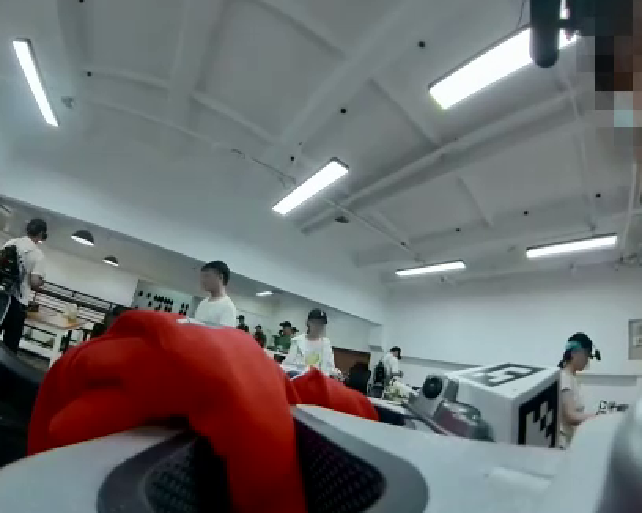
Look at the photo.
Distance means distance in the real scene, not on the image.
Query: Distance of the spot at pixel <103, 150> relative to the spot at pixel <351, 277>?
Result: 5.69 meters
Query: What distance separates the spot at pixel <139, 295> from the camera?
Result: 4.85 meters
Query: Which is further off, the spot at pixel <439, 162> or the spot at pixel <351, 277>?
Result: the spot at pixel <351, 277>
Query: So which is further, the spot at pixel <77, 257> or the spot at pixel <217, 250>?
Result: the spot at pixel <77, 257>
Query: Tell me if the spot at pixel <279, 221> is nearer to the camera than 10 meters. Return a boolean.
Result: true
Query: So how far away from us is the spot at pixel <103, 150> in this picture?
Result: 2.84 meters
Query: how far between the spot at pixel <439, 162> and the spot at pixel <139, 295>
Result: 6.73 meters
